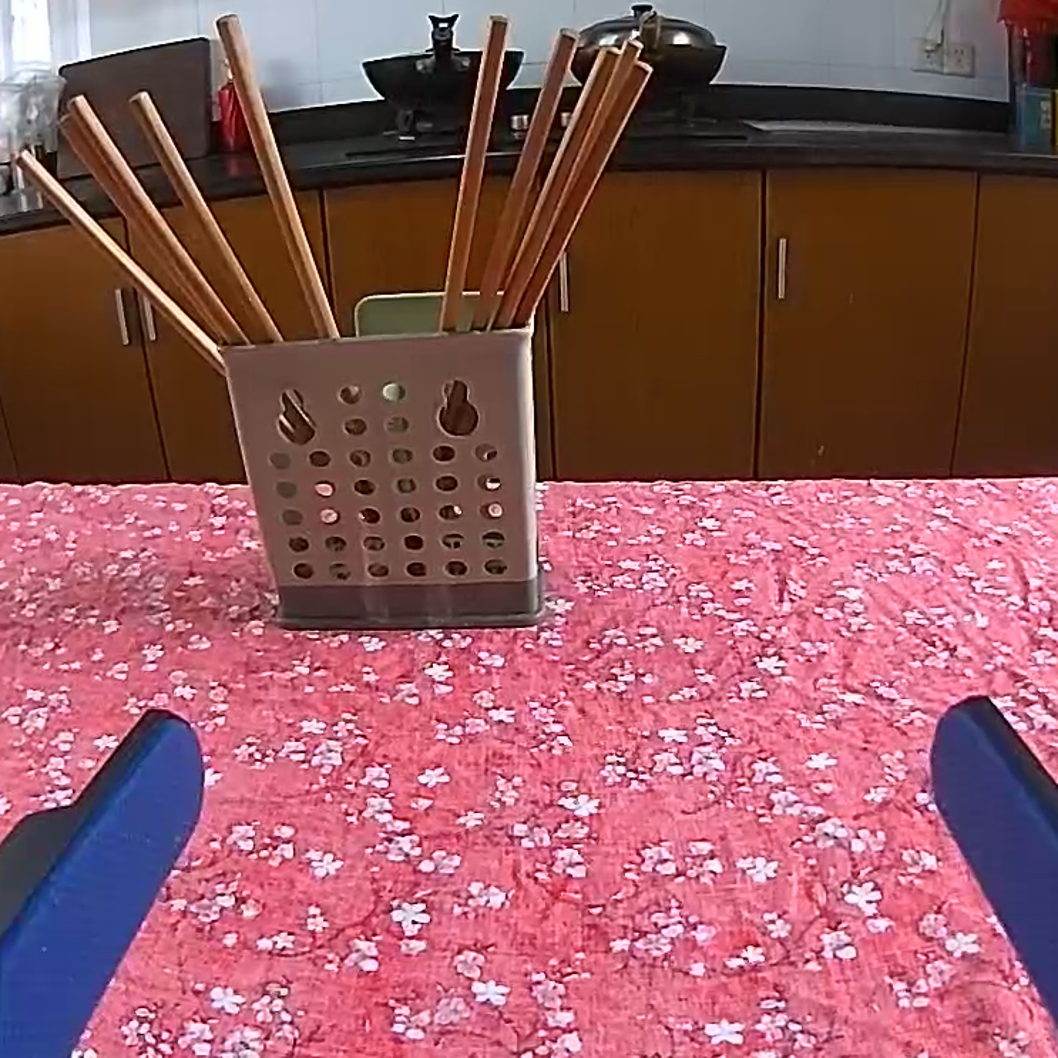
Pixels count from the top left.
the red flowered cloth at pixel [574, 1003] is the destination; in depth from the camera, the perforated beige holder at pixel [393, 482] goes closer
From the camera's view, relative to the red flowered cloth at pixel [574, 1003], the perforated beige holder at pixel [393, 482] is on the left.
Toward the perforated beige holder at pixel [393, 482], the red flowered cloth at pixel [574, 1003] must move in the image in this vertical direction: up.
